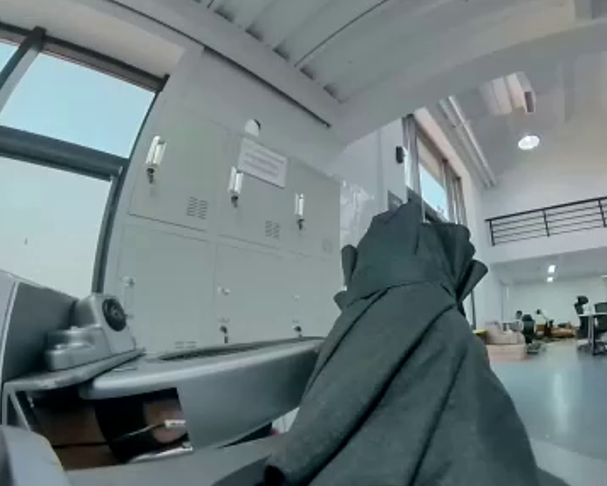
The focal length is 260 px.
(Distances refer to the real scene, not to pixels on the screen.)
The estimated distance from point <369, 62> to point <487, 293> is 508 cm.
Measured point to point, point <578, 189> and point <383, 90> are 513 cm apart.
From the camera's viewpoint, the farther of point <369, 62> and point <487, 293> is point <487, 293>.
